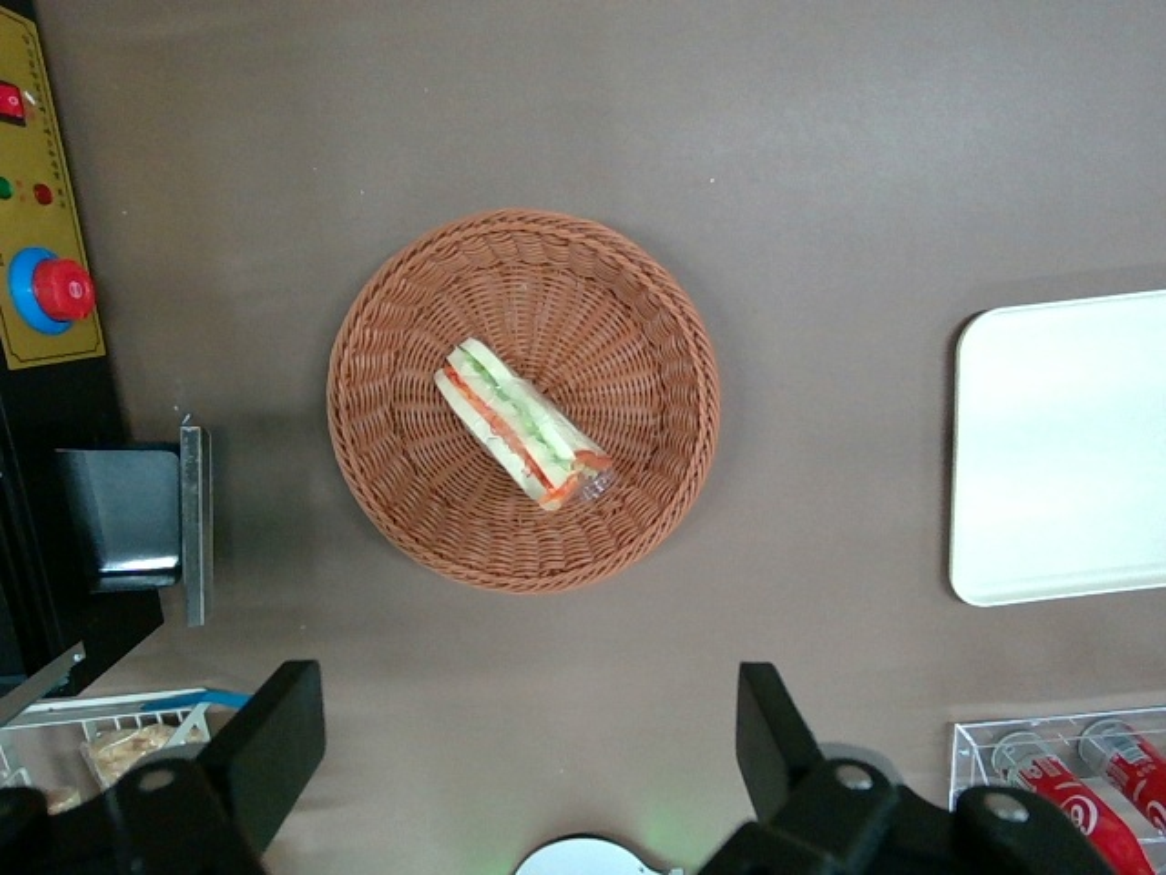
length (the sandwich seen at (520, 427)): 6.4 inches
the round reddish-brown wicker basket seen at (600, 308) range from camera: 21.5 inches
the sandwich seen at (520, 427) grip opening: 2.1 inches
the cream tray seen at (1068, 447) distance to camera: 23.6 inches
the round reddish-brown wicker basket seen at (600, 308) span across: 11.6 inches
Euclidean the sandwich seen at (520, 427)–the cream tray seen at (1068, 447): 18.6 inches
